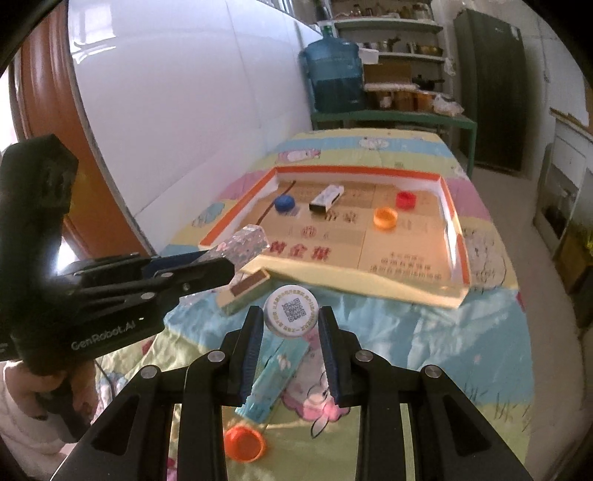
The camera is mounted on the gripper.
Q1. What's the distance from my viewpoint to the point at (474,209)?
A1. That's 26.6 centimeters.

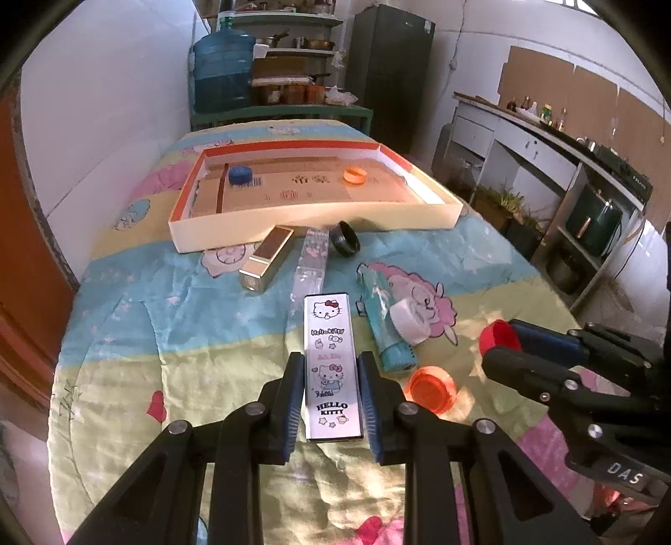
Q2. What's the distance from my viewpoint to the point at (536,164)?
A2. That's 78.3 centimeters.

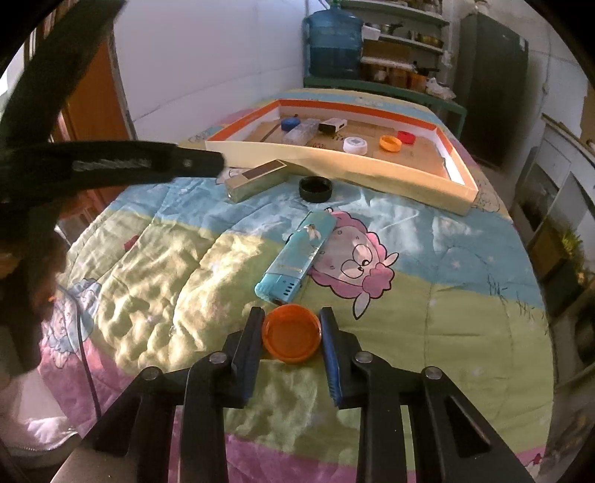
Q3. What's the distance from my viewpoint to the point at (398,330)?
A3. That's 11.9 centimeters.

